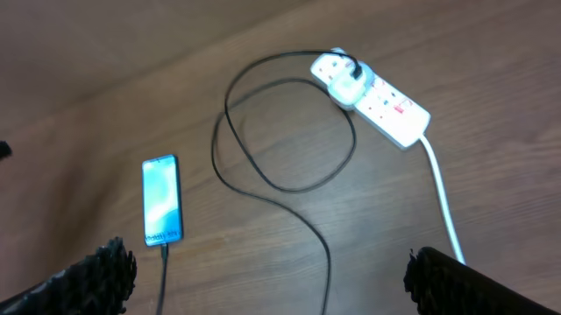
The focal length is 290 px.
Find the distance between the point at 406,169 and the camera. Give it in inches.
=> About 17.1 inches.
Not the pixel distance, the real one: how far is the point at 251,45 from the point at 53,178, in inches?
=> About 20.3 inches.
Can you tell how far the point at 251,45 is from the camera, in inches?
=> About 22.2 inches.
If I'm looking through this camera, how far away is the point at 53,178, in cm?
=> About 61.4 centimeters.
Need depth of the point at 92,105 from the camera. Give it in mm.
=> About 636 millimeters.
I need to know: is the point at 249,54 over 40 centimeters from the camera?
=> Yep.
